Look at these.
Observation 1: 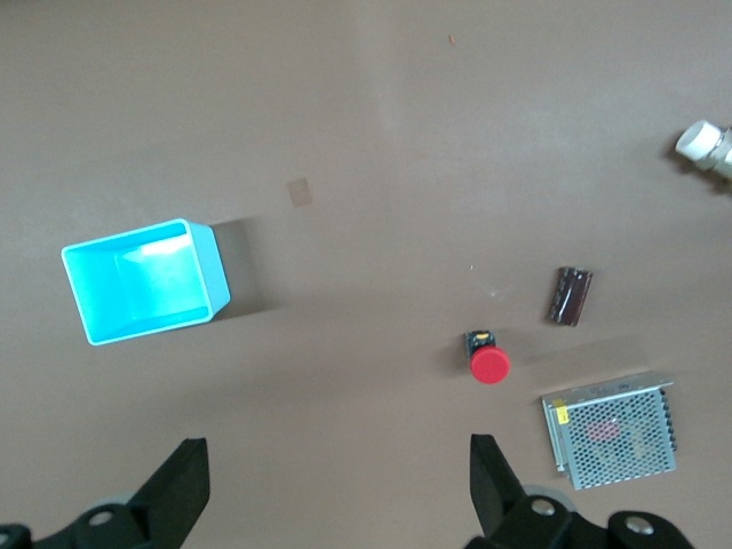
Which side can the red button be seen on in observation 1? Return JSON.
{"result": "right"}

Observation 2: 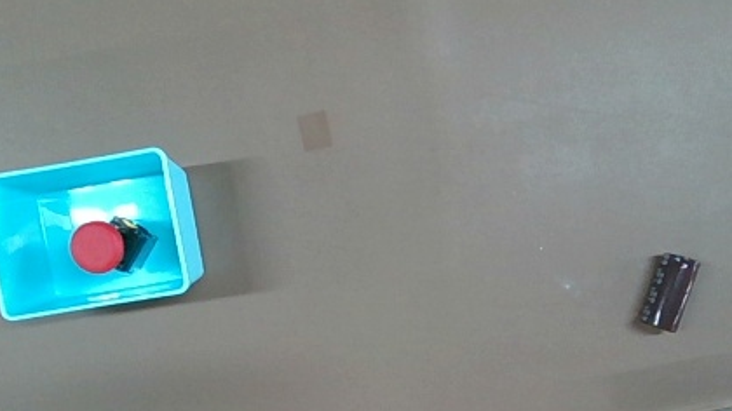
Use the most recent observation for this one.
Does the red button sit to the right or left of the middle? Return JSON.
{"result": "left"}

